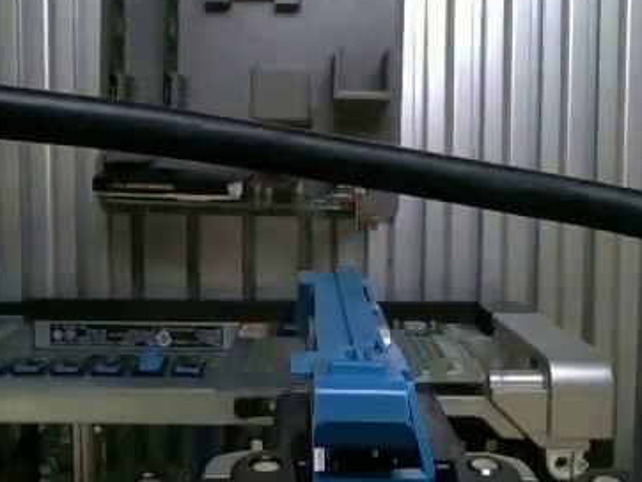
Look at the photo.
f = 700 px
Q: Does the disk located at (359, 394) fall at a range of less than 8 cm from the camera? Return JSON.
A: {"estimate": false}
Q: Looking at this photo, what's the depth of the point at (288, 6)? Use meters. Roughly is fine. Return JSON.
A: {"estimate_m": 0.46}
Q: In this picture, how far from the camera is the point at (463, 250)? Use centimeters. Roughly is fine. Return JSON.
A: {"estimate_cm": 49}
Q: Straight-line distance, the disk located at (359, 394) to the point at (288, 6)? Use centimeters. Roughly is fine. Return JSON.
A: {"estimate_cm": 39}
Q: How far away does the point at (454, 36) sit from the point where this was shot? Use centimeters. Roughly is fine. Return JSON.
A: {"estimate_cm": 48}
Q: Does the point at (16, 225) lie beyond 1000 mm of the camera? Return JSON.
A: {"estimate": false}
